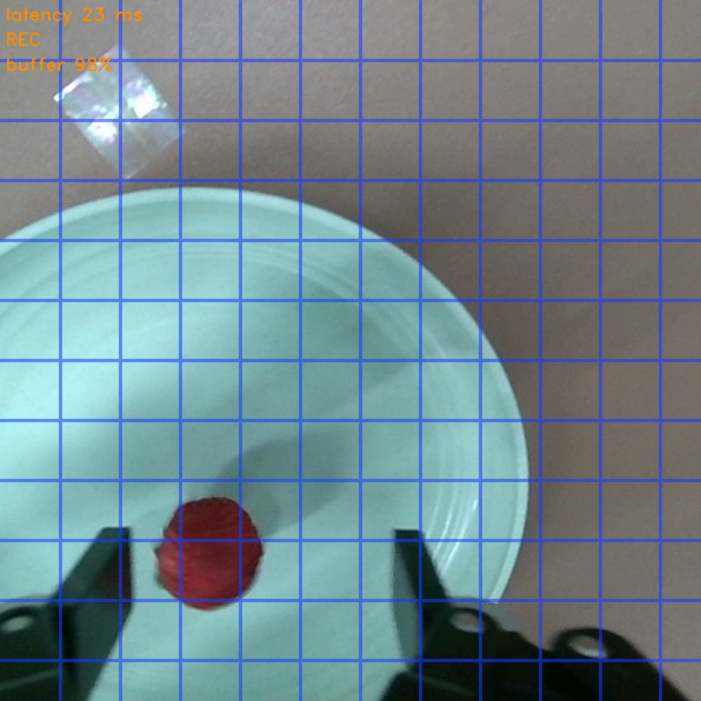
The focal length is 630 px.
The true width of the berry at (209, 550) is 0.031 m.
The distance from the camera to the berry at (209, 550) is 0.187 m.
